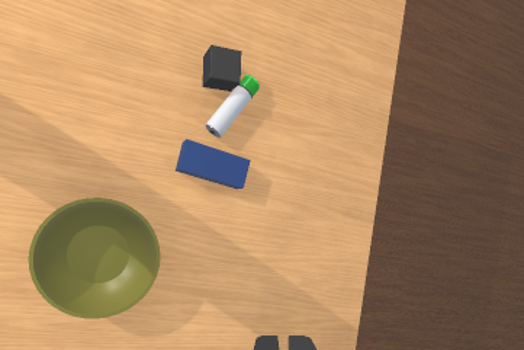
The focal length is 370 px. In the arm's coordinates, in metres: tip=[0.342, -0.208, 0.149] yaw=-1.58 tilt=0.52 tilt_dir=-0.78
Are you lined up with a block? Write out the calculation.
Block: pixel (212, 164)
Spot straight below the gripper: (169, 256)
Offset right in the image ≈ 0.037 m
Offset up in the image ≈ 0.085 m
Image right, in the arm's axes = (cos(yaw), sin(yaw)) = (cos(-1.58), sin(-1.58)) = (-0.009, -1.000)
Image up, in the arm's axes = (-sin(yaw), cos(yaw)) = (1.000, -0.009)
Move = offset right * image right + offset up * image up = 0.037 * (-0.009, -1.000) + 0.085 * (1.000, -0.009) = (0.085, -0.038) m
New position = tip + move = (0.342, -0.208) + (0.085, -0.038) = (0.427, -0.246) m
Distance to move = sqrt(0.085^2 + (-0.038)^2) = 0.093 m
Lined up (within 0.02 m)? 0.093 >= 0.02, so no
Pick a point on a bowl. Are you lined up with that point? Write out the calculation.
Bowl: pixel (95, 257)
Spot straight below the gripper: (169, 256)
Offset right in the image ≈ -0.064 m
Offset up in the image ≈ 0.002 m
Image right, in the arm's axes = (cos(yaw), sin(yaw)) = (cos(-1.58), sin(-1.58)) = (-0.009, -1.000)
Image up, in the arm's axes = (-sin(yaw), cos(yaw)) = (1.000, -0.009)
Move = offset right * image right + offset up * image up = -0.064 * (-0.009, -1.000) + 0.002 * (1.000, -0.009) = (0.003, 0.064) m
New position = tip + move = (0.342, -0.208) + (0.003, 0.064) = (0.345, -0.144) m
Distance to move = sqrt(0.003^2 + 0.064^2) = 0.064 m
Lined up (within 0.02 m)? 0.064 >= 0.02, so no
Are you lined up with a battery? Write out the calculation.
Battery: pixel (232, 106)
Spot straight below the gripper: (169, 256)
Offset right in the image ≈ 0.058 m
Offset up in the image ≈ 0.141 m
Image right, in the arm's axes = (cos(yaw), sin(yaw)) = (cos(-1.58), sin(-1.58)) = (-0.009, -1.000)
Image up, in the arm's axes = (-sin(yaw), cos(yaw)) = (1.000, -0.009)
Move = offset right * image right + offset up * image up = 0.058 * (-0.009, -1.000) + 0.141 * (1.000, -0.009) = (0.140, -0.059) m
New position = tip + move = (0.342, -0.208) + (0.140, -0.059) = (0.482, -0.267) m
Distance to move = sqrt(0.140^2 + (-0.059)^2) = 0.152 m
Lined up (within 0.02 m)? 0.152 >= 0.02, so no
